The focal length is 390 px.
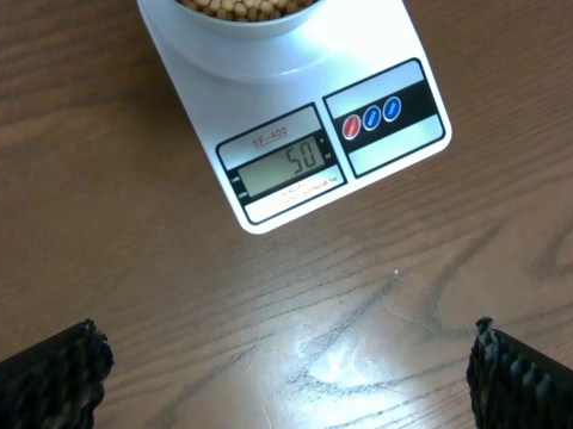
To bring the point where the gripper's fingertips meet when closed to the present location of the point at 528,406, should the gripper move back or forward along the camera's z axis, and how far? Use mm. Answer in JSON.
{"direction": "back", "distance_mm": 19}

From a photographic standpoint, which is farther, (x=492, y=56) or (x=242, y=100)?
(x=492, y=56)

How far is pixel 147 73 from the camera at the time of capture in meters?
0.252

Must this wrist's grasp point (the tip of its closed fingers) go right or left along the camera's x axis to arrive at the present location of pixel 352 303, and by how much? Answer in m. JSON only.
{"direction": "right", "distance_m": 0.045}

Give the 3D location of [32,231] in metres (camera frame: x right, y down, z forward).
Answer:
(-0.163, 0.011, 0.250)

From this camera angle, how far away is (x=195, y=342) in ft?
0.844

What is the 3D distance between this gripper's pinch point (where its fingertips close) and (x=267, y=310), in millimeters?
168

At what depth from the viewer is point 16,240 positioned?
24.9 centimetres

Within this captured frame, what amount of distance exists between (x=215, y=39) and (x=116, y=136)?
93mm

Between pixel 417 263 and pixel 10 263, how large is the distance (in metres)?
0.268

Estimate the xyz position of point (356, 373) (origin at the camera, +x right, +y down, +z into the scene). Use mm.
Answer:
(48, 109, 264)

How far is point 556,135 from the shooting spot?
27.2cm

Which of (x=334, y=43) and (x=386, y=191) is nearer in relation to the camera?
(x=334, y=43)

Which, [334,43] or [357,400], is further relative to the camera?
[357,400]

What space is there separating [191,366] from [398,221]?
0.557ft

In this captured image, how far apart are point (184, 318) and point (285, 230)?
8.9cm

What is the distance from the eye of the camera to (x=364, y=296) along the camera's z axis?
264mm

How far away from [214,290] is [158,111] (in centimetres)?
12.3

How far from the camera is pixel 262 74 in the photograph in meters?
0.223

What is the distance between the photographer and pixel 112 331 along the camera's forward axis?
0.254m

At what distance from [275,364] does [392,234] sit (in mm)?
118

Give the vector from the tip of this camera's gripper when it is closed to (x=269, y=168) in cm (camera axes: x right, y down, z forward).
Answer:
(-1.1, -6.2, 14.5)

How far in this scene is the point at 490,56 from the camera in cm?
26.8

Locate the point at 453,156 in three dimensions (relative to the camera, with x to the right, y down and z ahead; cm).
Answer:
(11.6, -4.0, 26.7)

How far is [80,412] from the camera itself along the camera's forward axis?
0.296 ft
